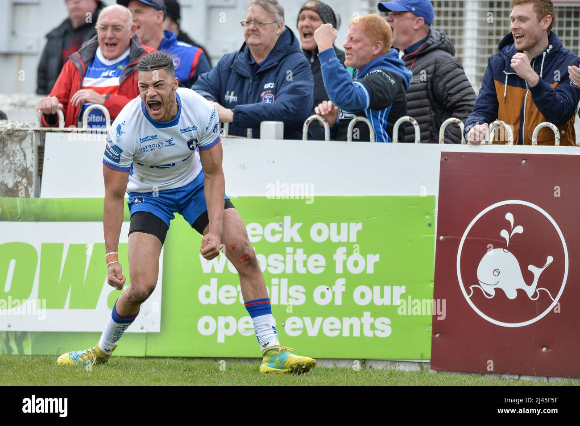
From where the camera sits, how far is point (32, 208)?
1307 centimetres

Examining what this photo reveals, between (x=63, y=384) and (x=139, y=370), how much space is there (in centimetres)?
128

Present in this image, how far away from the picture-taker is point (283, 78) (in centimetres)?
1377

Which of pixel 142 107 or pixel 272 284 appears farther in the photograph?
pixel 272 284

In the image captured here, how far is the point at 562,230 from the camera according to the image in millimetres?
12266

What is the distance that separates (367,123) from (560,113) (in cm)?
154

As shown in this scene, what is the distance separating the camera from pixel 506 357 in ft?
40.0

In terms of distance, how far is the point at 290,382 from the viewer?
1047 centimetres

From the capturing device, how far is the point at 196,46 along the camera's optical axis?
17.0 m

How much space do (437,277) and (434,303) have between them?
0.64 feet

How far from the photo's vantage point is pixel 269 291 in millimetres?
12656

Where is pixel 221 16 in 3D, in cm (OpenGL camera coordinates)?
(-95, 274, -2342)

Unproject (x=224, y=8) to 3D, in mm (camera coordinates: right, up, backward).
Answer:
(-930, 2907, -23922)

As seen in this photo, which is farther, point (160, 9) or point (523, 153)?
point (160, 9)

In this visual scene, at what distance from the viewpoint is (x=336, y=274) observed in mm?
12687

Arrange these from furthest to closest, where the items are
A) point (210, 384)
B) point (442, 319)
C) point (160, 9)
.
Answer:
point (160, 9), point (442, 319), point (210, 384)

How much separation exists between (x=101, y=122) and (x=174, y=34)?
120 inches

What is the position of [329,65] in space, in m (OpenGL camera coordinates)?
(0.29, 1.10, -12.47)

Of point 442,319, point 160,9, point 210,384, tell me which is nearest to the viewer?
point 210,384

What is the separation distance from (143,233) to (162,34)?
498 cm

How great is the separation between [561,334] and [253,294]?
7.89ft

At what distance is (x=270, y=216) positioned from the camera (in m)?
12.8
